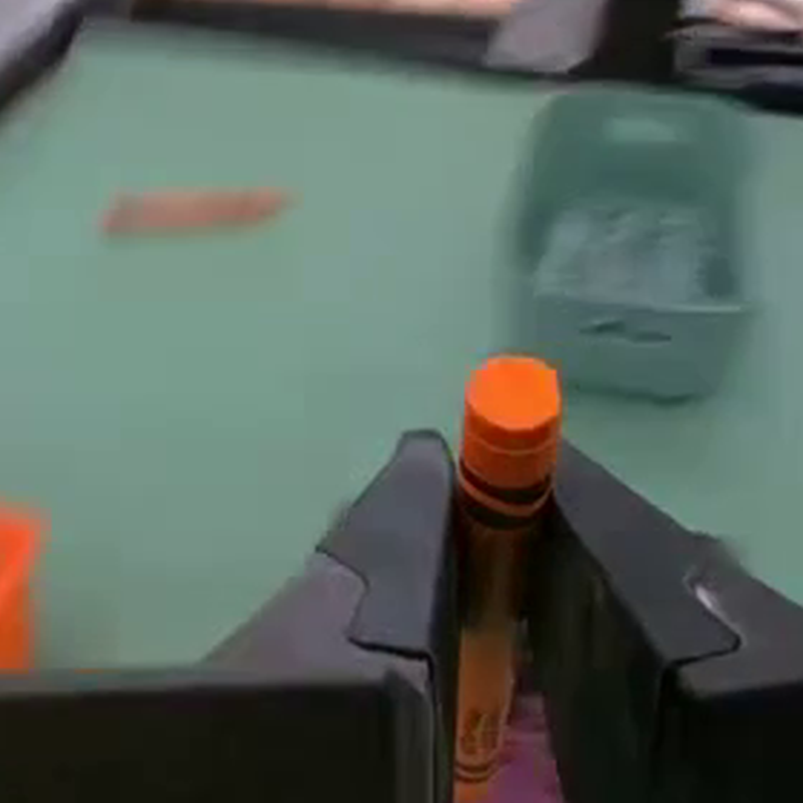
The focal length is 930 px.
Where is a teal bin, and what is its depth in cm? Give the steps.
Position in the image: (629, 236)
Edge pixels: (508, 227), (742, 255)
Size in the image = sqrt((742 - 508)^2 + (255 - 227)^2) = 236 px
Physical size ≈ 11.3 cm
Depth = focal length * physical size / size in the image = 930 * 11.3 / 236 = 44.5 cm
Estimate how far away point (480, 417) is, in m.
0.08
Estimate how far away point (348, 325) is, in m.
0.44
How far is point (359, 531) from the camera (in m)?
0.08
